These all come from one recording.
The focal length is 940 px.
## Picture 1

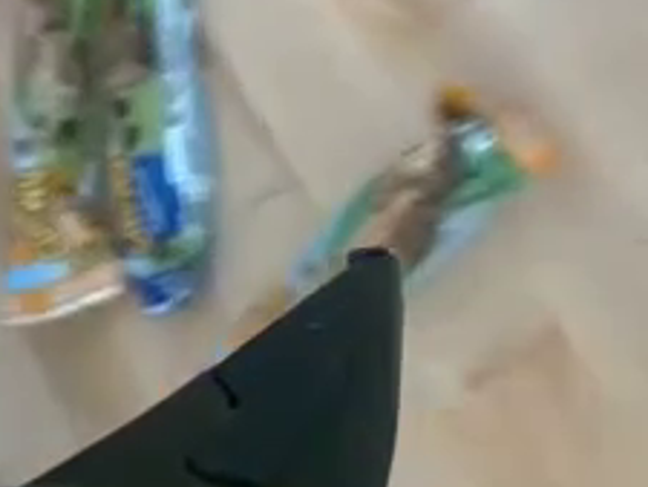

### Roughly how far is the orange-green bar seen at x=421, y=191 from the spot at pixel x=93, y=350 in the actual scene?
From the orange-green bar seen at x=421, y=191 to the spot at pixel x=93, y=350 it is 6.0 in.

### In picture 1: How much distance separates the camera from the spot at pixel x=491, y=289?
From the look of it, the spot at pixel x=491, y=289 is 10.6 in from the camera.

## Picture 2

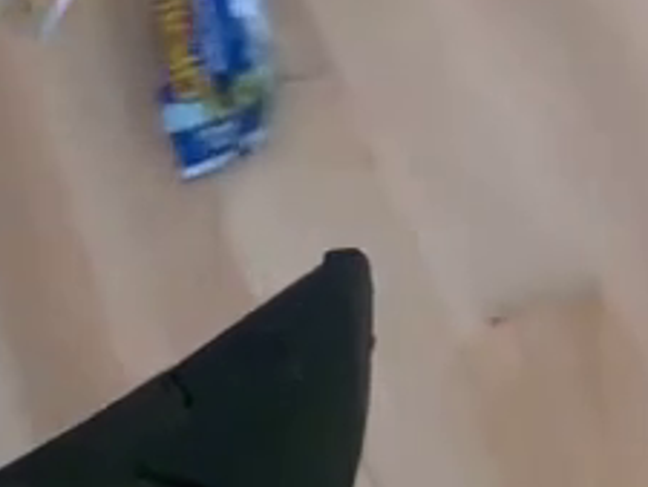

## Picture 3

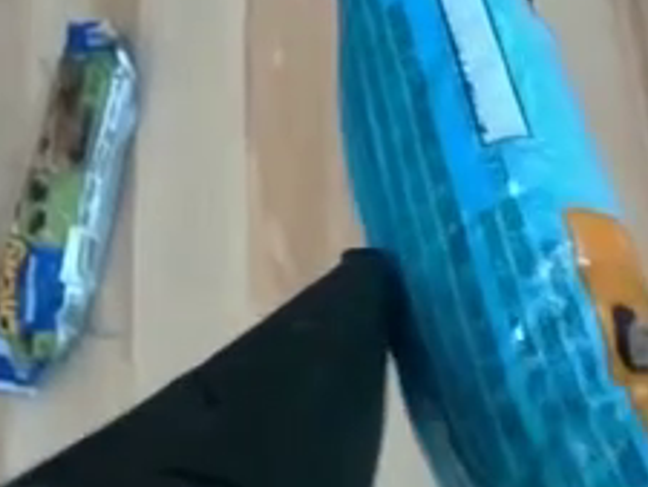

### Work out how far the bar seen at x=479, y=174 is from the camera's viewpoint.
The bar seen at x=479, y=174 has a depth from the camera of 3.9 in.

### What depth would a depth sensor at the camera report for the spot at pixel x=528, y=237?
The estimated depth of the spot at pixel x=528, y=237 from the camera is 3.7 in.

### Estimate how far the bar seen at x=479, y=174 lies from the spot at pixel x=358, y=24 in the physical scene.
Measured in 3D, the distance from the spot at pixel x=358, y=24 to the bar seen at x=479, y=174 is 1.3 in.

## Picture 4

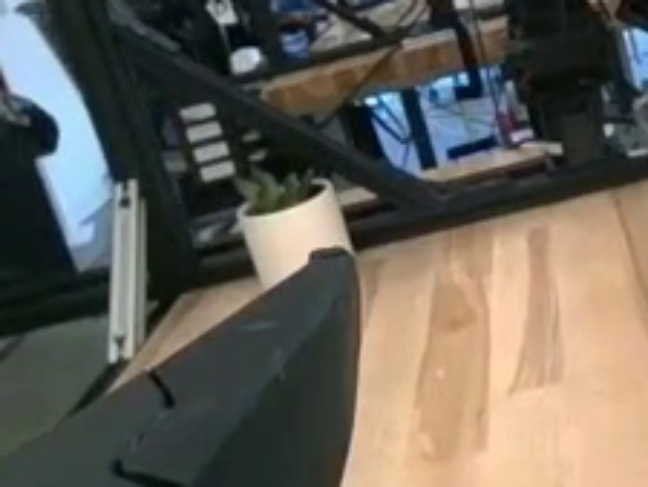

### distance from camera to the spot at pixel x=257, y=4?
The range from the camera to the spot at pixel x=257, y=4 is 89.1 in.

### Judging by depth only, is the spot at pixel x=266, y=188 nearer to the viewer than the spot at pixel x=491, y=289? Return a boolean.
False

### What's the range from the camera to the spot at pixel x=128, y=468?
From where the picture was taken, the spot at pixel x=128, y=468 is about 2.6 in away.

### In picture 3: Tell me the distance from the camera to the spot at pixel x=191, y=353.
Seen from the camera, the spot at pixel x=191, y=353 lies at a depth of 13.1 in.

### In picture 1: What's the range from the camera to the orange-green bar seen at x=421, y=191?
Seen from the camera, the orange-green bar seen at x=421, y=191 lies at a depth of 10.1 in.

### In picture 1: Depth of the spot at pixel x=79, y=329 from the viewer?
The spot at pixel x=79, y=329 lies at roughly 14.2 in from the camera.

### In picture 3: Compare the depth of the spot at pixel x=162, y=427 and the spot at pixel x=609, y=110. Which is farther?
Comparing how far the spot at pixel x=162, y=427 and the spot at pixel x=609, y=110 are from the camera, the farther is the spot at pixel x=609, y=110.

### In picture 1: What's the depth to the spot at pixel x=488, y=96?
The estimated depth of the spot at pixel x=488, y=96 from the camera is 10.8 in.

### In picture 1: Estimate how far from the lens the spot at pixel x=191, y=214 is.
The spot at pixel x=191, y=214 has a depth from the camera of 12.4 in.

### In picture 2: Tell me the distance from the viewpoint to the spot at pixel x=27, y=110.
The distance from the camera to the spot at pixel x=27, y=110 is 12.3 in.

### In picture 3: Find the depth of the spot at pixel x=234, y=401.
The range from the camera to the spot at pixel x=234, y=401 is 2.9 in.

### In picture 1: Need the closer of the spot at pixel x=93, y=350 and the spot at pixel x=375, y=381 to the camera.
Comparing how far the spot at pixel x=93, y=350 and the spot at pixel x=375, y=381 are from the camera, the nearer is the spot at pixel x=375, y=381.

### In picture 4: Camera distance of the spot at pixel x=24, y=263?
From the lens, the spot at pixel x=24, y=263 is about 37.7 in away.

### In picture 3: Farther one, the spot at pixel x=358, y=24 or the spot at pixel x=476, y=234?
Between the spot at pixel x=358, y=24 and the spot at pixel x=476, y=234, the one lying at greater depth is the spot at pixel x=358, y=24.

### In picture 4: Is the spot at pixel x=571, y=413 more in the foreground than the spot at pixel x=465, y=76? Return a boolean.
True

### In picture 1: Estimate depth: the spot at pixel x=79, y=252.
In camera coordinates, the spot at pixel x=79, y=252 has a depth of 13.3 in.

